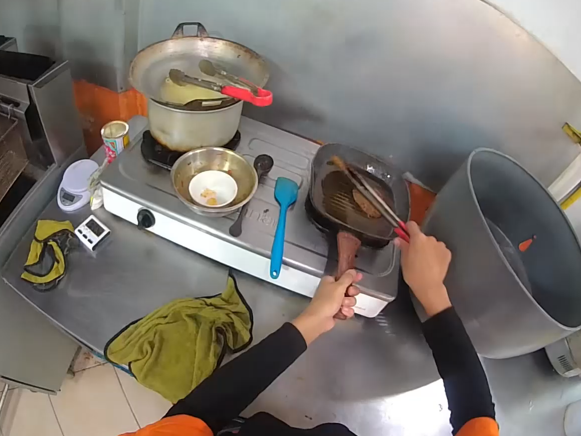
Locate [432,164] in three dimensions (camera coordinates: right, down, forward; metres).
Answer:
(0.426, -0.158, 0.842)

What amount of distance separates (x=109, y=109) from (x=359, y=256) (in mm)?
939

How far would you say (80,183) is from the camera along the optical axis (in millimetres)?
642

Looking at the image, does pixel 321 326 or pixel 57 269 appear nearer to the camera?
pixel 321 326

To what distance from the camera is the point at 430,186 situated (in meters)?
0.90

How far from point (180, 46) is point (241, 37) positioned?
168 mm

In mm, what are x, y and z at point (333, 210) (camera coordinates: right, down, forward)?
(90, -16, 646)

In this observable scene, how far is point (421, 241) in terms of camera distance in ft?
1.52

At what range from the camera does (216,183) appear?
606mm

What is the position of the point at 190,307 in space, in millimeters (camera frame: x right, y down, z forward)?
(-197, 176, 563)

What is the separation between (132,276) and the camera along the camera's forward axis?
589 millimetres

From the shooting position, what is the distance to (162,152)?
2.222 feet

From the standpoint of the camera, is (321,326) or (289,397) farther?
(289,397)

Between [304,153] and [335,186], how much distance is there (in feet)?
0.45

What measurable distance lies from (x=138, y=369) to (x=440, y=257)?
568 millimetres

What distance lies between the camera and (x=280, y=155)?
2.433 feet

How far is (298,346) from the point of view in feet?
1.36

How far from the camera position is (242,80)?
20.89 inches

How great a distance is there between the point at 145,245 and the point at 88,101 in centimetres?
67.2

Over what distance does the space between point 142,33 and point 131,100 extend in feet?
0.77
